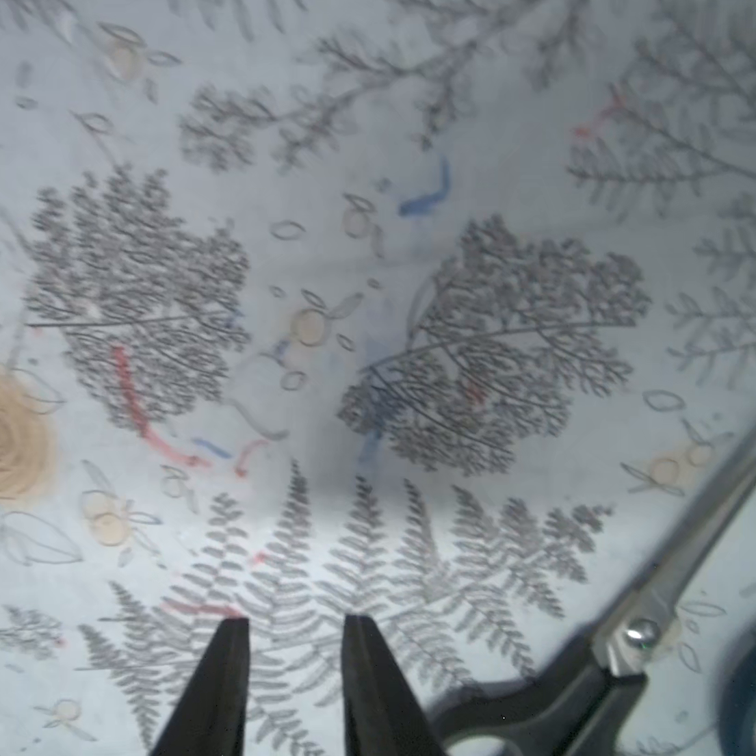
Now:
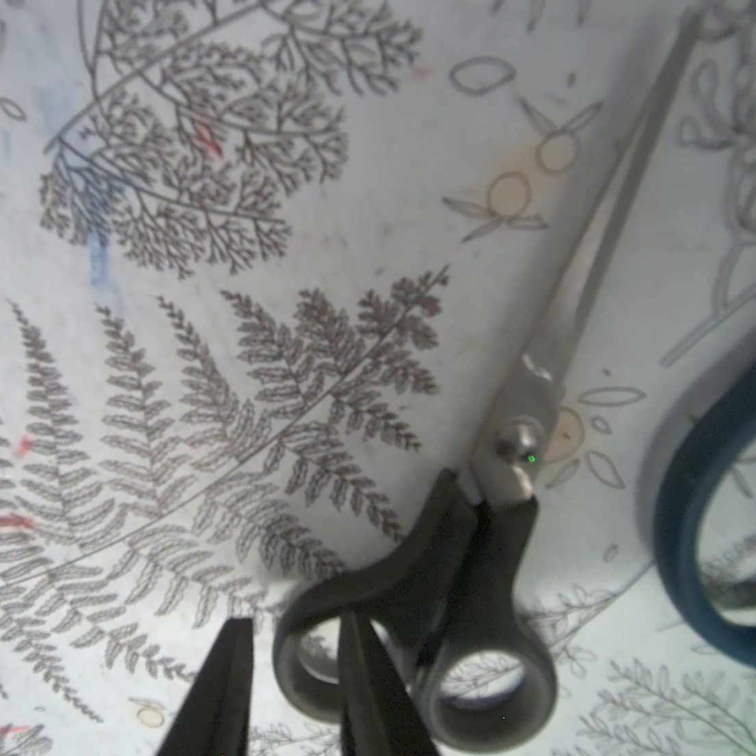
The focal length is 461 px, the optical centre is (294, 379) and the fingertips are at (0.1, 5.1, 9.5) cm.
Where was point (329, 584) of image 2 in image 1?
[468, 705]
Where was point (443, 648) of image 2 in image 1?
out of view
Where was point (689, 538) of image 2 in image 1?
[750, 722]
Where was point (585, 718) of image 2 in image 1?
out of view
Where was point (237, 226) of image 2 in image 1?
[478, 448]
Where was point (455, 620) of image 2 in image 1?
[567, 753]
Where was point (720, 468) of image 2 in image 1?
out of view
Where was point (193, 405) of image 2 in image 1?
[404, 555]
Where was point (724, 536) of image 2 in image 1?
out of view
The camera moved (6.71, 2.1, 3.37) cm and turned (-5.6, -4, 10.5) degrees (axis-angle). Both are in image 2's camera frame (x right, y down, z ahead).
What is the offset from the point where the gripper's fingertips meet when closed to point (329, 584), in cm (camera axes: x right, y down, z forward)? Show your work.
Same point in image 1: (468, 705)
Lens distortion: small
Corrected for the turn = (468, 705) rotated by (5.6, 4, -10.5) degrees = (546, 613)
Parallax in x = 546 − 329 = 217 px
Pixels from centre = 546 − 294 = 252 px
Depth = (focal length × move right − pixels from centre × move ahead) ÷ parallax = (461 × 6.71 − 252 × 3.37) ÷ 217 = (3093.31 − 849.24) ÷ 217 = 2244.07 ÷ 217 = 10.3 cm
Right of the camera ≈ 0.8 cm
Down from the camera ≈ 4.3 cm
From the fingertips = (right, down, depth) − fingertips = (0.8, 4.3, 10.3) − (0.1, 5.1, 9.5) = (0.7, -0.8, 0.8) cm
Is that point where the fingertips would close? maybe
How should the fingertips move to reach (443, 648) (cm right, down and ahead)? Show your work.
Same point in image 1: out of view, so can't triangulate
Estimated depth ≈ 9.9 cm
Right of the camera ≈ 3.2 cm
Down from the camera ≈ 5.4 cm
From the fingertips = (right, down, depth) − fingertips = (3.2, 5.4, 9.9) − (0.1, 5.1, 9.5) = (3.1, 0.3, 0.4) cm
Is that point where the fingertips would close? maybe
